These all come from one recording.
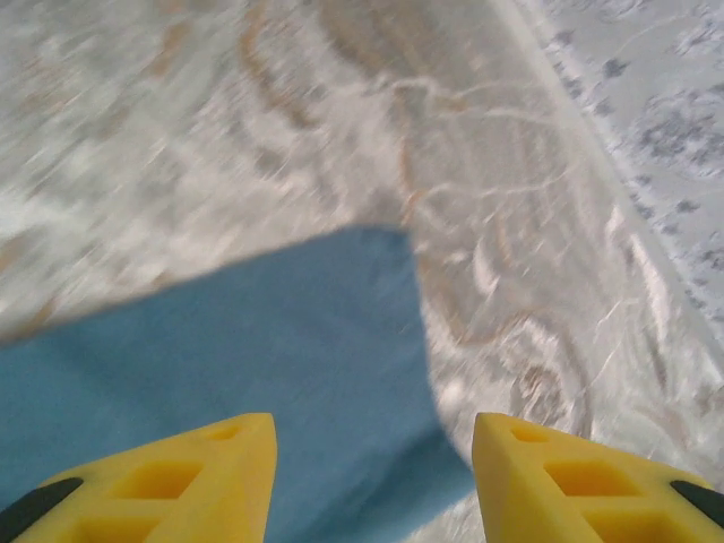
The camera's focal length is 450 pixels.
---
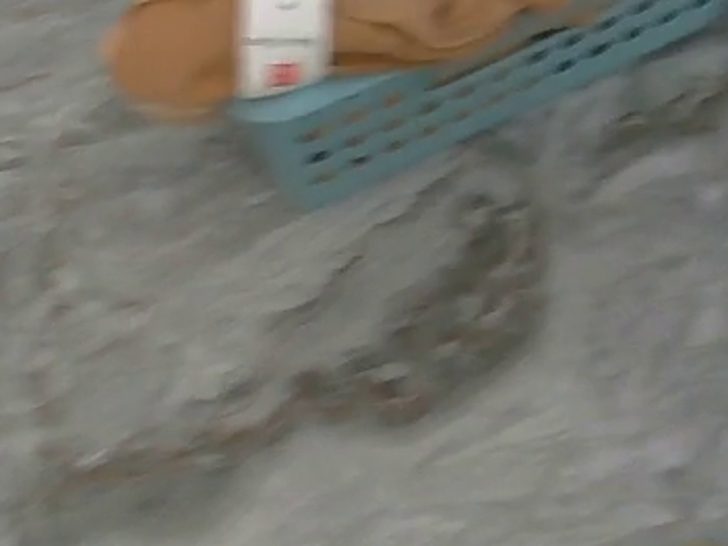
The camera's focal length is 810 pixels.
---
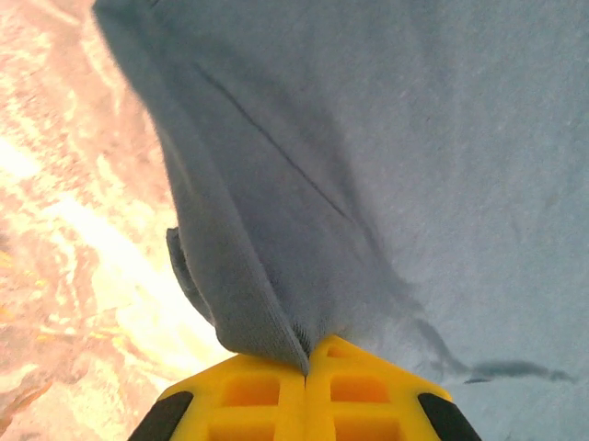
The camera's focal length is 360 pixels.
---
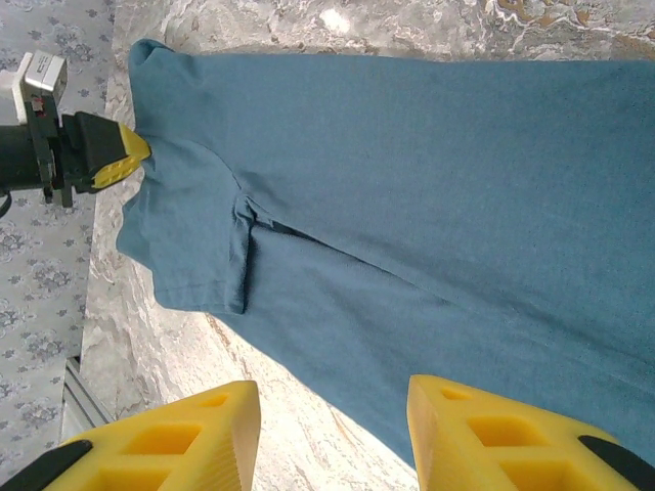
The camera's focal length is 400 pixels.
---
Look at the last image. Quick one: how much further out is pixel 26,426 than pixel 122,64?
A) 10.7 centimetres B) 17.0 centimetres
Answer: A
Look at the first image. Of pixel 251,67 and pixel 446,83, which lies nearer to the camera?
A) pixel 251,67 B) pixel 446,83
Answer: A
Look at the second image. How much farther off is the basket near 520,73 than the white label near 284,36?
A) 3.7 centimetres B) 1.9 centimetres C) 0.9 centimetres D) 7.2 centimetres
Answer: D
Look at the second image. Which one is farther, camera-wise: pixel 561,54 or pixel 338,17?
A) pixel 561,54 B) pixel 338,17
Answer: A
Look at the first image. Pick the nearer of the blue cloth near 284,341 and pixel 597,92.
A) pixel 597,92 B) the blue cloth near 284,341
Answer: B
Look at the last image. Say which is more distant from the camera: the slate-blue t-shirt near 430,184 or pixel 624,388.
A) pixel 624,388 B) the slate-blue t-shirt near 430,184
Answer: B
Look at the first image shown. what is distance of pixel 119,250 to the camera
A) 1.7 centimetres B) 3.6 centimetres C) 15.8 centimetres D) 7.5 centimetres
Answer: C
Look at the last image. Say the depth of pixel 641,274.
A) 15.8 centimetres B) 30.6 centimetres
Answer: A
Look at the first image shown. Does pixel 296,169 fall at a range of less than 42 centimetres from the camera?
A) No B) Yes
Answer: B
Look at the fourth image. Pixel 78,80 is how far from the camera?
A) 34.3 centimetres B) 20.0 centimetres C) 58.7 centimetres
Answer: C
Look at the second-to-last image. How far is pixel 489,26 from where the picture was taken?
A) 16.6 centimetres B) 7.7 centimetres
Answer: A
